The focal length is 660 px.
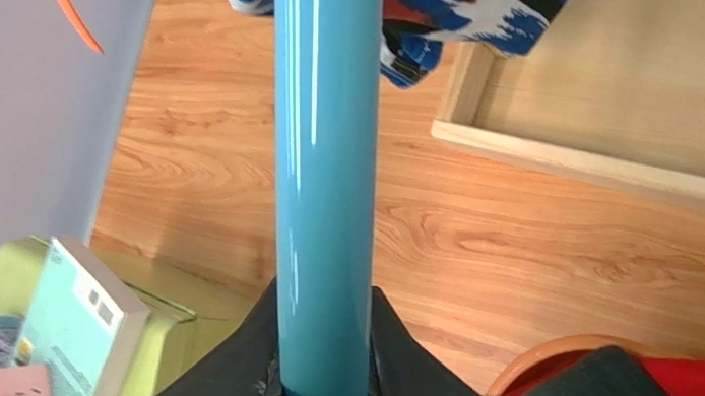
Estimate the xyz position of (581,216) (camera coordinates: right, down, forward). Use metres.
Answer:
(0.196, 0.016, 0.567)

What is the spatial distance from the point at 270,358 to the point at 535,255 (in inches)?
20.40

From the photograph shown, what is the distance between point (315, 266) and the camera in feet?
0.28

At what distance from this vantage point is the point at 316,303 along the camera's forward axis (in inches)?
3.35

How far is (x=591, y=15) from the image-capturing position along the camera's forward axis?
0.59 meters

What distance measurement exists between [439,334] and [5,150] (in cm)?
64.5

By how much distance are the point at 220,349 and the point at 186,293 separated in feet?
1.91

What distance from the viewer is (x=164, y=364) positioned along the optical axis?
0.53 meters

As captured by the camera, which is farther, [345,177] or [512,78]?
[512,78]

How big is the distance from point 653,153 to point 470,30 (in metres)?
0.22

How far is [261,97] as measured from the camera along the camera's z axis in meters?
0.80

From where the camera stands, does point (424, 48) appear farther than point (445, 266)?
No

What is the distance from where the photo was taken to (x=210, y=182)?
2.675ft

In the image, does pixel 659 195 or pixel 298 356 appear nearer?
pixel 298 356

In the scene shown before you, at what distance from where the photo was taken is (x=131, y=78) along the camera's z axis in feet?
3.34

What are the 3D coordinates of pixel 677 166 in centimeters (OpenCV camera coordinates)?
(26.0, -2.6, 53.0)

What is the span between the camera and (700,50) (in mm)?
540
